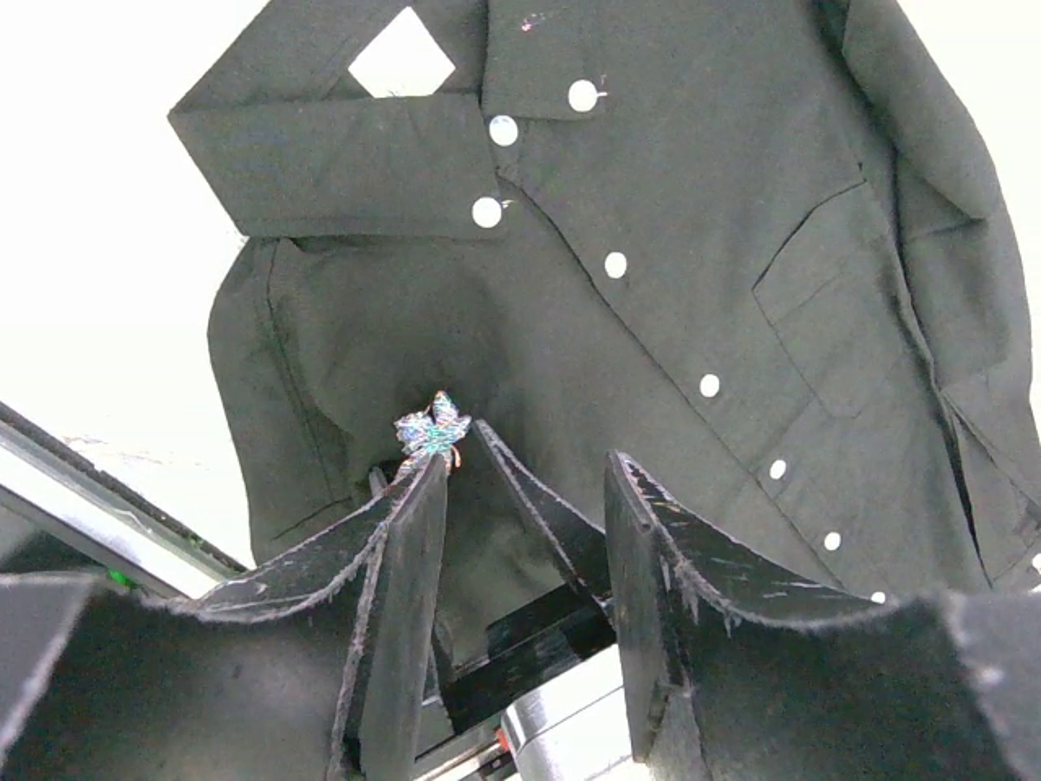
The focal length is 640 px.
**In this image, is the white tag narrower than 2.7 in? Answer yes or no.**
Yes.

